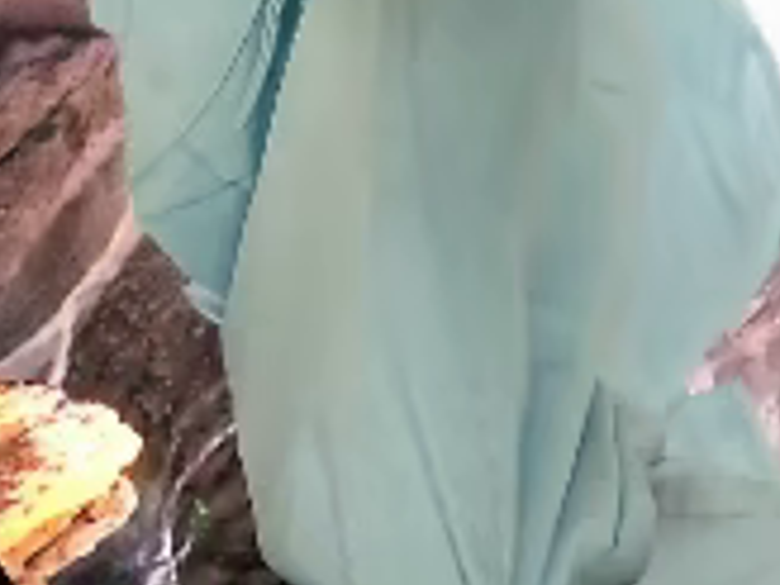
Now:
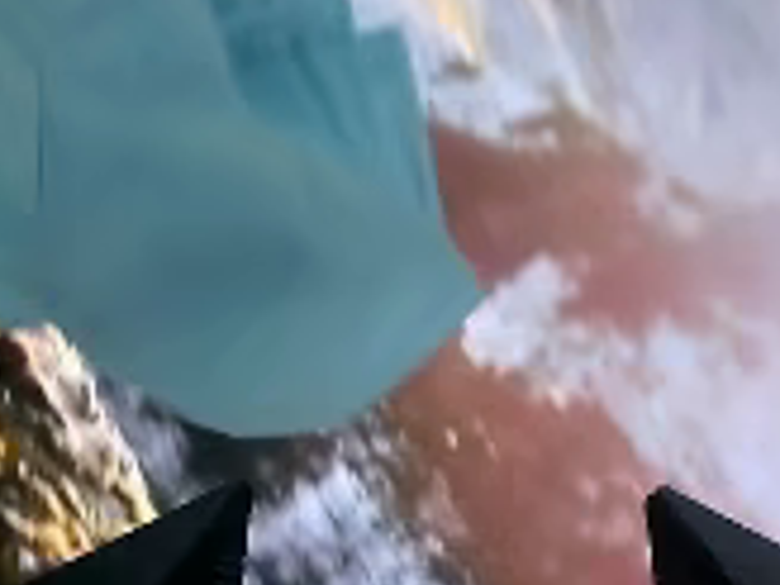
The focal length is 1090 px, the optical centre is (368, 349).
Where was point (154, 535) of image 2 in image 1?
on the gripper
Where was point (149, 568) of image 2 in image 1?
on the gripper
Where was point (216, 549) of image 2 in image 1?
on the gripper
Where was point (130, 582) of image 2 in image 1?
on the gripper
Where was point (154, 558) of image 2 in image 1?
on the gripper
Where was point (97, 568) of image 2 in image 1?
on the gripper
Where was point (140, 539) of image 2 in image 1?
on the gripper
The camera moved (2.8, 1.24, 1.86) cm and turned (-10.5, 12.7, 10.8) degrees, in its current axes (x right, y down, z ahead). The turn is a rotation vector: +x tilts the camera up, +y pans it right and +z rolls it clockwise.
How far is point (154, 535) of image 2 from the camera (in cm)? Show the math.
In image 1: it moves with the camera, so can't triangulate
Depth ≈ 14.2 cm
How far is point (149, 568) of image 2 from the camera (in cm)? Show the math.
In image 1: it moves with the camera, so can't triangulate
Depth ≈ 13.2 cm
